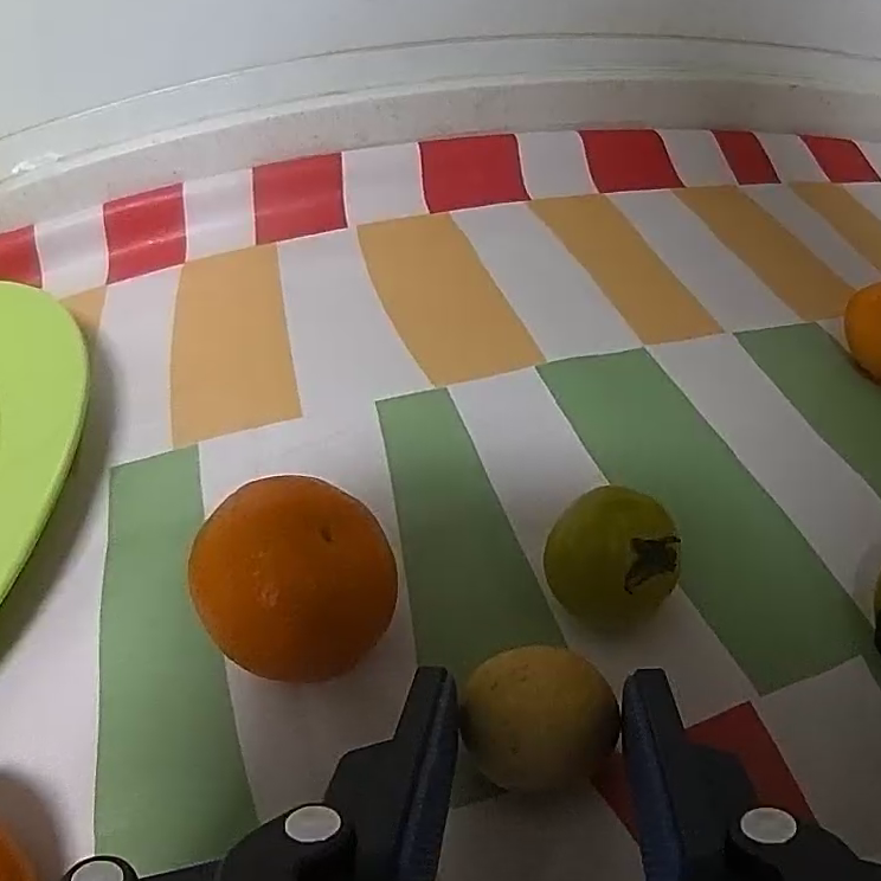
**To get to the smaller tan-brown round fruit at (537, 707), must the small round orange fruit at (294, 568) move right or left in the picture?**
Right

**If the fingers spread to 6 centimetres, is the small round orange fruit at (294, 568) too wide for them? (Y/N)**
N

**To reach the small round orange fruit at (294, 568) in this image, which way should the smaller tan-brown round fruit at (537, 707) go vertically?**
Up

